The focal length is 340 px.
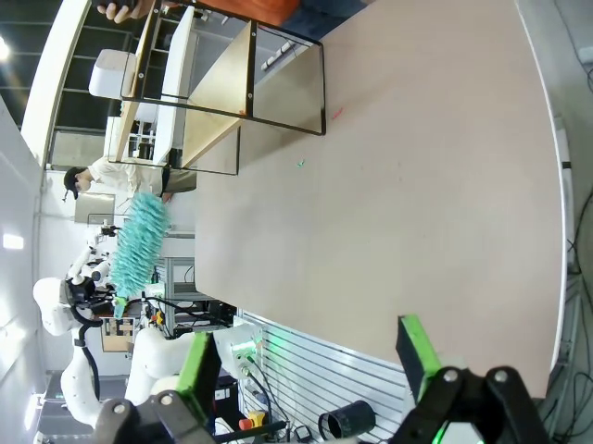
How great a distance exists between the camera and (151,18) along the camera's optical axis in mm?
424

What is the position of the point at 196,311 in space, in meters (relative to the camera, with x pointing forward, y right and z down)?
(2.798, -0.887, 0.739)

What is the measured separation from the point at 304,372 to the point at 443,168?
2.284 ft

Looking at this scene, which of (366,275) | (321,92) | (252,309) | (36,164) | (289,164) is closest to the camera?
(366,275)

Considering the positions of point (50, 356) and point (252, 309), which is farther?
point (50, 356)

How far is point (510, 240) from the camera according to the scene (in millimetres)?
315

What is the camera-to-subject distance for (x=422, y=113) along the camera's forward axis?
0.42m

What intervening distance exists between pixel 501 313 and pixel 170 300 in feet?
8.62

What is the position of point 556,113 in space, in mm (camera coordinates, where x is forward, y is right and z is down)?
(914, 965, -427)

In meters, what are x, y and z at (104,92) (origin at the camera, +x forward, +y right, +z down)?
(0.438, -0.308, -0.217)

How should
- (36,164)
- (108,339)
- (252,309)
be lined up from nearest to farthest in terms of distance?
(252,309)
(108,339)
(36,164)

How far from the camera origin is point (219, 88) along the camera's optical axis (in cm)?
61.7

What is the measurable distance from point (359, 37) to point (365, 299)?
1.488 ft

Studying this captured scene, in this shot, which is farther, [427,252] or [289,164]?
[289,164]

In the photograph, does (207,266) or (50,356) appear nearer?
(207,266)

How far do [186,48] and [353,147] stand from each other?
6.478 ft

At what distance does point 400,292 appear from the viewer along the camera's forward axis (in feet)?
1.46

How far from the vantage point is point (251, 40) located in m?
0.52

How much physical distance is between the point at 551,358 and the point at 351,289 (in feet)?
1.08

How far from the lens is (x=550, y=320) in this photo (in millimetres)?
265

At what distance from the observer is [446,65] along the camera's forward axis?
38.0 cm

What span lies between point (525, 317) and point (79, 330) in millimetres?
1115

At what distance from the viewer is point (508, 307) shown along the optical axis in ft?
1.02
